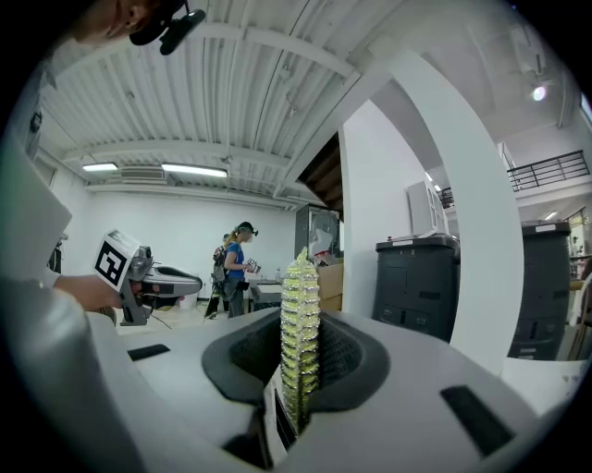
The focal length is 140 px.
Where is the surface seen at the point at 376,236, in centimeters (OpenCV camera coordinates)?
(75.5, -2.3, 128.4)

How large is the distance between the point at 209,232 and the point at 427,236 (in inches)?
153.43

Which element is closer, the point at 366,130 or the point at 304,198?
the point at 366,130

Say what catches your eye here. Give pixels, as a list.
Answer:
- scrubber (301, 314)

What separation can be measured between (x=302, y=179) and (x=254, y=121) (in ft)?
4.69

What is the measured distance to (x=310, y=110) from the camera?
4.663ft

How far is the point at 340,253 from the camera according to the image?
2.25 meters

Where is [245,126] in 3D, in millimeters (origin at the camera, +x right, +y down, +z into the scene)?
(-801, -1676, 1688)

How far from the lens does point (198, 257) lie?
2.95m

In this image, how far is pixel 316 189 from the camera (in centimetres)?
290.2

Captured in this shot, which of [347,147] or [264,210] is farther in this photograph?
[264,210]

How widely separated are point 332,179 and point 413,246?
2.05m

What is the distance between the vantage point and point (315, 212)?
7.039 feet

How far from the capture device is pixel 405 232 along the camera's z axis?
61.72 inches

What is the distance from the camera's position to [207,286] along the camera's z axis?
9.589ft

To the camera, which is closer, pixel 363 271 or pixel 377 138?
pixel 363 271

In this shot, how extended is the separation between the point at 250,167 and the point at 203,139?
3.551 feet

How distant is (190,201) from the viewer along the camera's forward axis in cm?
304.7
